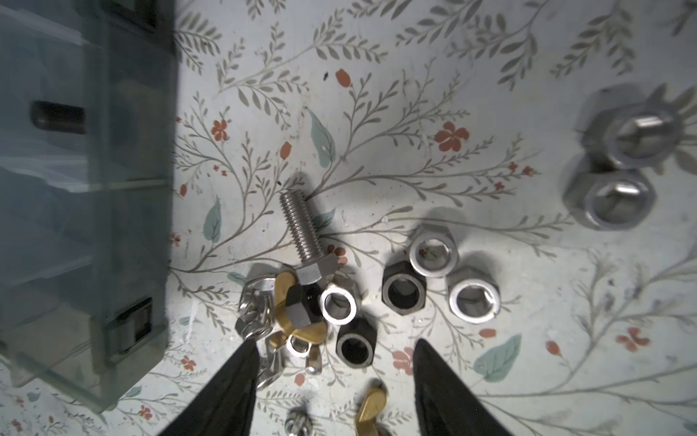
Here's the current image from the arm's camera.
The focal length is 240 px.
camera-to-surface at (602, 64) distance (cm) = 10.4
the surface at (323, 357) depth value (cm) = 16.9
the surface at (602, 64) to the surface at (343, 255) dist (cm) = 14.6
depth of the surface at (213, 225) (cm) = 17.3
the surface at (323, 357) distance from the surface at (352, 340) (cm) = 3.2
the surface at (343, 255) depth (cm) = 15.2
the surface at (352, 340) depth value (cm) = 15.2
